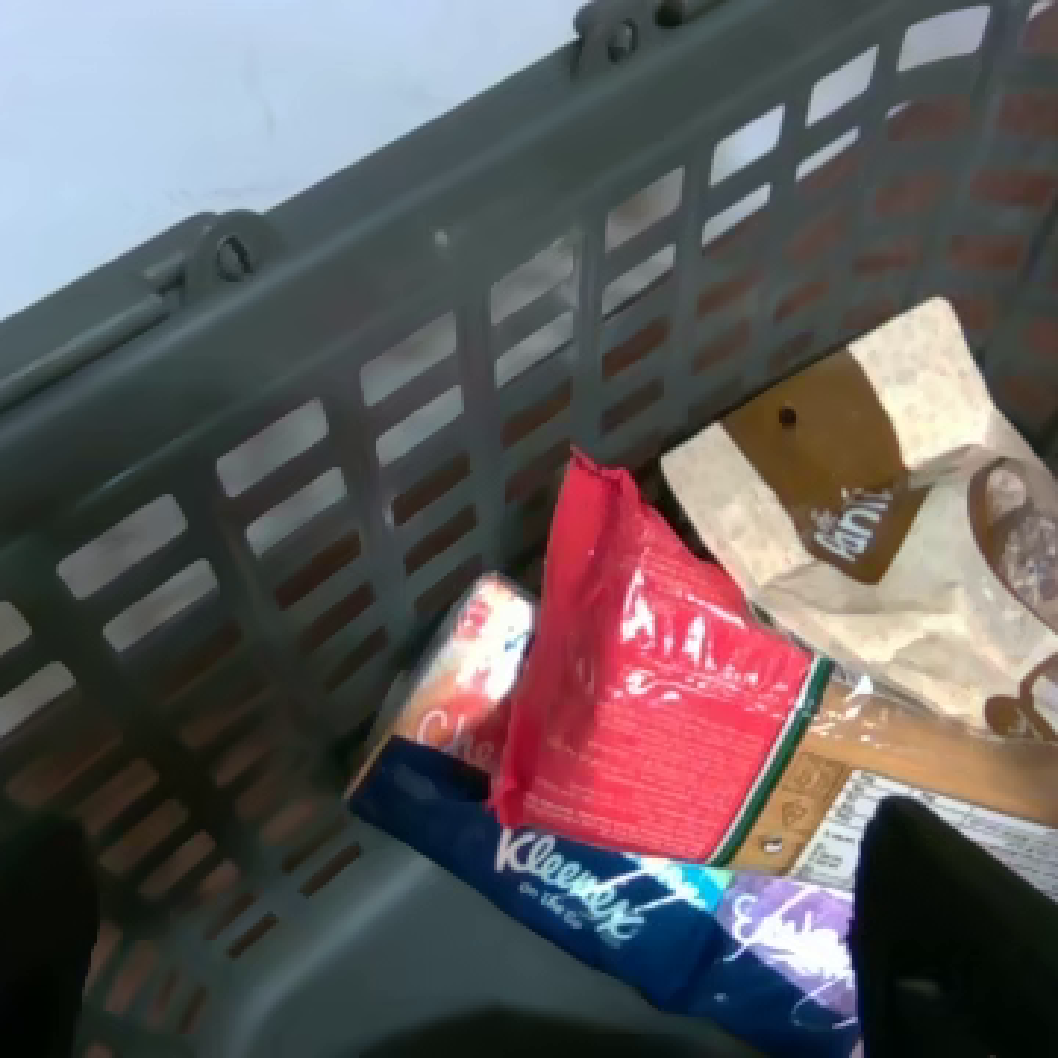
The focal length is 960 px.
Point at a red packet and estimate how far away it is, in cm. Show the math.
Location: (662, 700)
Opposite edges: (630, 851), (699, 559)
Apparent span = sqrt((699 - 630)^2 + (851 - 559)^2) = 300 px
Real span ≈ 7.2 cm
Distance = focal length * real span / apparent span = 960 * 7.2 / 300 = 23.0 cm
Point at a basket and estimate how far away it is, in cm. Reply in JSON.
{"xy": [63, 592], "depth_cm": 18.2}
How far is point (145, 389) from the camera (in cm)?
16.8
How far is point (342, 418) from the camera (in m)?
0.204
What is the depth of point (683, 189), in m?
0.233
